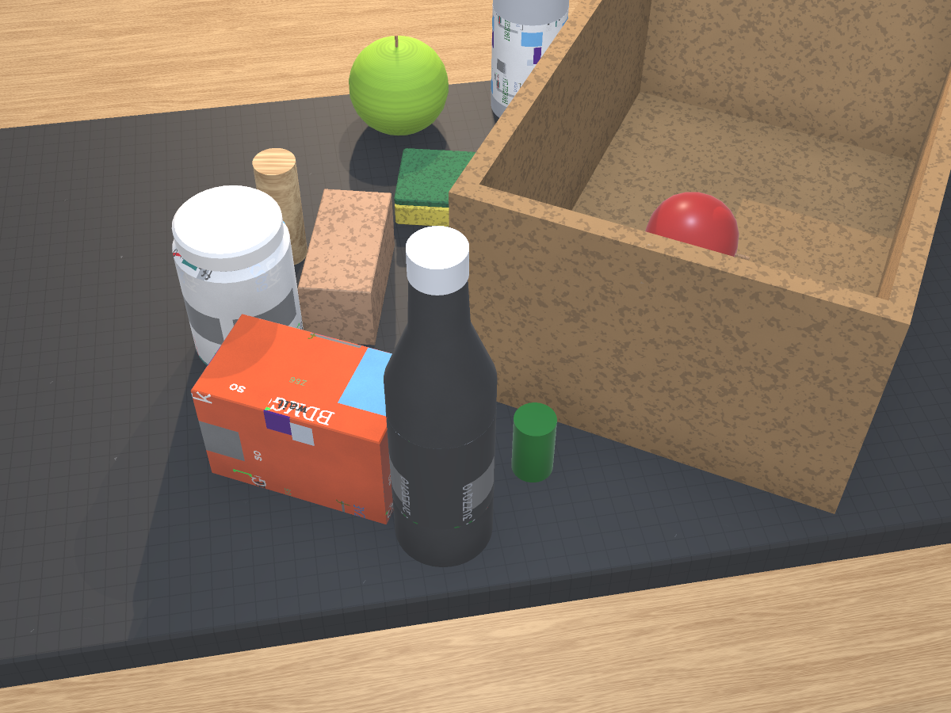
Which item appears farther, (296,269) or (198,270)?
(296,269)

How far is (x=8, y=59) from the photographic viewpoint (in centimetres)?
225.0

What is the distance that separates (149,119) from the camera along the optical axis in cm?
100.9

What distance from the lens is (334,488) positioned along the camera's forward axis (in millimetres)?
728

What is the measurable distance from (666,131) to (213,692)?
33.18 inches

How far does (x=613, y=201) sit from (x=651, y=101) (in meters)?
0.137

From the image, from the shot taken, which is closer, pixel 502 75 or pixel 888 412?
pixel 888 412

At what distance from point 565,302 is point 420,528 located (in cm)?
15.7

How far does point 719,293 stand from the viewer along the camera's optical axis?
658 millimetres

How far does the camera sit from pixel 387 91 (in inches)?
37.12

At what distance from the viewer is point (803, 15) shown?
36.45 inches

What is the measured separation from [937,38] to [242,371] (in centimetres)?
56.9

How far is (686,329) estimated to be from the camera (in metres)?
0.688

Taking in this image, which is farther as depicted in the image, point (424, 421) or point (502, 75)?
point (502, 75)

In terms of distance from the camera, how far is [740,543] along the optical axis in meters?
0.732

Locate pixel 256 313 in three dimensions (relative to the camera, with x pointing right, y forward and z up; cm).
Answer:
(-14.0, 77.0, 2.8)

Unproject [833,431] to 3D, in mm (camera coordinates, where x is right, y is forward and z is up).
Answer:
(207, 696, -43)
